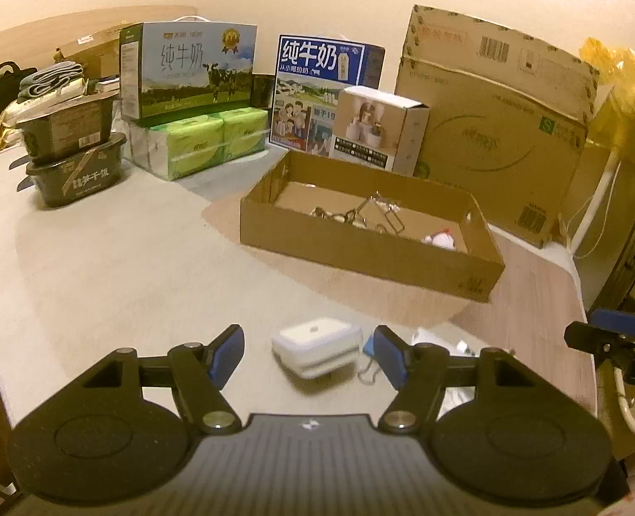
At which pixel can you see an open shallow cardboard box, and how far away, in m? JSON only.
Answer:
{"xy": [360, 258], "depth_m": 0.370}

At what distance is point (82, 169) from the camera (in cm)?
40.4

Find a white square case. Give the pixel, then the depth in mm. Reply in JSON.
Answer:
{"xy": [316, 349], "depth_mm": 223}

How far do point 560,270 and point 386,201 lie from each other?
38.7 cm

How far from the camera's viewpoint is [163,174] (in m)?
0.508

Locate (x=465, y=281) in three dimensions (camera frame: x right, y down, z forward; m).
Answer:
(0.187, 0.030, 0.359)

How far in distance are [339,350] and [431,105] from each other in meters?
0.522

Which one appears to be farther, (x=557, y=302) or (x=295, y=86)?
(x=295, y=86)

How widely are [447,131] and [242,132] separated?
0.422 metres

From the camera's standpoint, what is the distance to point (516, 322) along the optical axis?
13.82 inches

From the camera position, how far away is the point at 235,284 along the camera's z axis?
0.339m

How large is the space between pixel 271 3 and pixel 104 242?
58.03 inches

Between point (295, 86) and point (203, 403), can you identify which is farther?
point (295, 86)

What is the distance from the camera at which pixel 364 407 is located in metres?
0.243

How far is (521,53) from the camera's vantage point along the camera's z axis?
0.381 metres

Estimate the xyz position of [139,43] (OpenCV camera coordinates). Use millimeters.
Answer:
(-303, -368, 368)

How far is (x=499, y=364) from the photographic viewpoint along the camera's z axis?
8.1 centimetres

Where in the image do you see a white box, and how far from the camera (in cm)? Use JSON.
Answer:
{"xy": [380, 127], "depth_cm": 48.4}

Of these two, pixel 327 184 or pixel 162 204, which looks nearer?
pixel 162 204

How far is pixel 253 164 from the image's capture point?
1.997 feet

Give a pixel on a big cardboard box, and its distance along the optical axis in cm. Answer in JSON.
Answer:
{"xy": [497, 130], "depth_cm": 47.8}
